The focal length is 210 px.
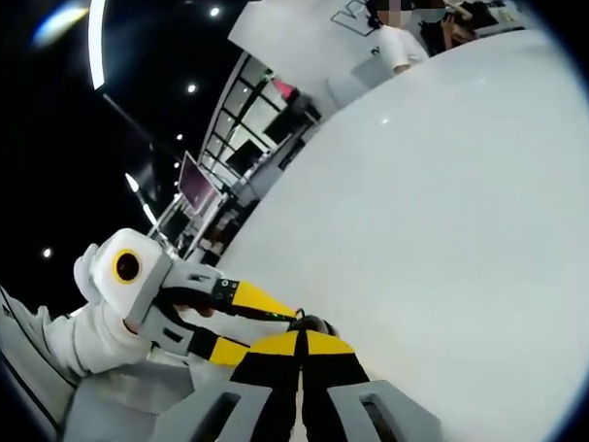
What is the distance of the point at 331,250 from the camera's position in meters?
0.21

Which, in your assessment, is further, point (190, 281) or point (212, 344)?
point (190, 281)

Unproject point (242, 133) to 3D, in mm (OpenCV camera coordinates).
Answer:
(-1123, -1876, 4015)

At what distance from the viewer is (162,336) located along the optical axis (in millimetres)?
115

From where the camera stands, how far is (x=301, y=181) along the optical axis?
0.51 meters

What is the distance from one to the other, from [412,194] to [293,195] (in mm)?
320

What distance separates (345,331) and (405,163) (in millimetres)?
192

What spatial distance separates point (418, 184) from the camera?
170 mm

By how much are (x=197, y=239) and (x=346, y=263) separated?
1.938ft

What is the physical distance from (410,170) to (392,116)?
0.23 meters

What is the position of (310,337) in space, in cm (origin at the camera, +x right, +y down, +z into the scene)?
(0.8, 5.7, 8.8)

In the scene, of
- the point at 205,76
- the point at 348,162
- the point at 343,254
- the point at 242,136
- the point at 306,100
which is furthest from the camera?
the point at 242,136

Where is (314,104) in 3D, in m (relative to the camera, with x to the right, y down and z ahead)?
(0.232, -1.387, 2.148)

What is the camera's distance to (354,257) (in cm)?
17.6

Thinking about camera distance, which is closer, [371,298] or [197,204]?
[371,298]

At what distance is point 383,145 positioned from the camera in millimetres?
287

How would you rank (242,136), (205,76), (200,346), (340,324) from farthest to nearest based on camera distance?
(242,136)
(205,76)
(340,324)
(200,346)

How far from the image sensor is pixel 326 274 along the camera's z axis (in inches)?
7.50

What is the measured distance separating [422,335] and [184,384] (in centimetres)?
36.5

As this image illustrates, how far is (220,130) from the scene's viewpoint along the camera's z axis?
415.2 cm

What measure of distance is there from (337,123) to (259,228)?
21.25 inches

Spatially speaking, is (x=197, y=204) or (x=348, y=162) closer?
(x=348, y=162)

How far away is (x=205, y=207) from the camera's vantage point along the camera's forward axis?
0.86 m
